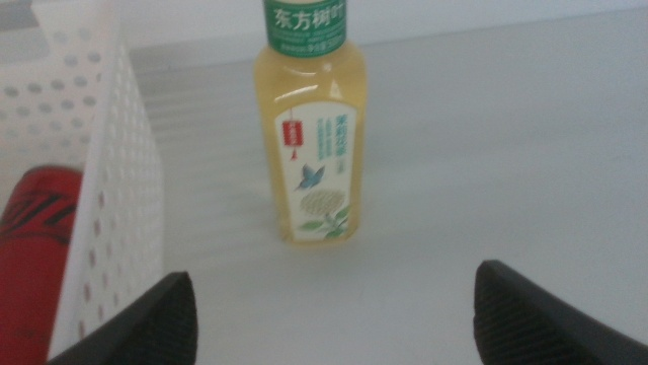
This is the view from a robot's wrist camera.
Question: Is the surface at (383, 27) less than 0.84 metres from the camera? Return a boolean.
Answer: True

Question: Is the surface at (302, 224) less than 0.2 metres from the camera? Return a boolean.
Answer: False

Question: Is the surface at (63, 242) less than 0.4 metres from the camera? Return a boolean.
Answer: True

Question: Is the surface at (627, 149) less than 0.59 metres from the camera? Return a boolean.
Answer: True

